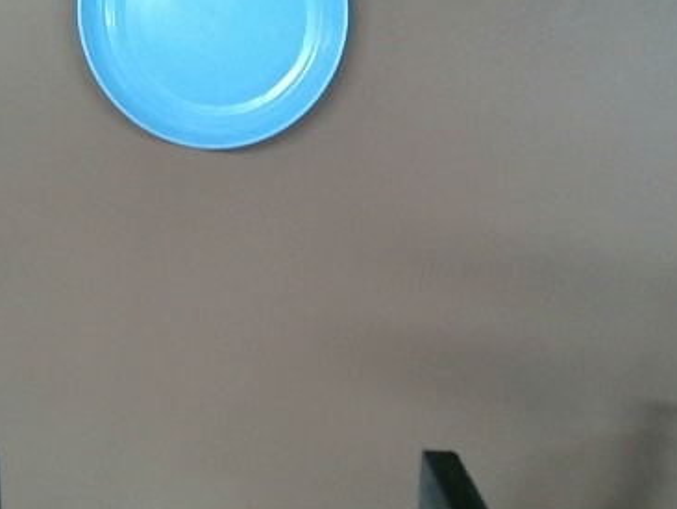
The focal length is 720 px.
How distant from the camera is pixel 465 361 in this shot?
0.62m

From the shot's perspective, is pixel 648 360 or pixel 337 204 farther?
pixel 648 360

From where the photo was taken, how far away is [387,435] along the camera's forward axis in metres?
0.64

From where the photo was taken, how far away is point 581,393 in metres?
0.64

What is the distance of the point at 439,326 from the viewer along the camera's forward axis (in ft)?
2.00

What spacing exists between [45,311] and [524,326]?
39.9cm

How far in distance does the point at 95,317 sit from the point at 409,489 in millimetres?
312

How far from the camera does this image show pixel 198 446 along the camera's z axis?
62.6cm

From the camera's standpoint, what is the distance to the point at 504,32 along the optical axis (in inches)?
21.63

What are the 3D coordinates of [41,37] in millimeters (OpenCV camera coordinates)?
(-230, -167, 523)

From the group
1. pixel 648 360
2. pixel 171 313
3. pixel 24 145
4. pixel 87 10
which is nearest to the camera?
pixel 87 10

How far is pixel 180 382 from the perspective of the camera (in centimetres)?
60.8

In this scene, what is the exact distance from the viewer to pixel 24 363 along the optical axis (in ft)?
1.95

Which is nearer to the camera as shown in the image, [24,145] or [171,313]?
[24,145]

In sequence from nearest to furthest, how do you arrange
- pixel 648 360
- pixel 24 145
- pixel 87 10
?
1. pixel 87 10
2. pixel 24 145
3. pixel 648 360

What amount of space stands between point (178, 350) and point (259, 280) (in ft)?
0.30

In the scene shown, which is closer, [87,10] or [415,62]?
[87,10]

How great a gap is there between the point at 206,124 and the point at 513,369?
32.6 cm

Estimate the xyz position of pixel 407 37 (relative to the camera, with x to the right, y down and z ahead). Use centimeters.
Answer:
(5.2, -16.6, 54.5)

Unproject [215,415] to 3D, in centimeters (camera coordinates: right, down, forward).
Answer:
(-10.7, 13.8, 61.9)

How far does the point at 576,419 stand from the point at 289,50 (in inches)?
15.47

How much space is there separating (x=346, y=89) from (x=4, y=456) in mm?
434

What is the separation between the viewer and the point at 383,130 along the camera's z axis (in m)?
0.56
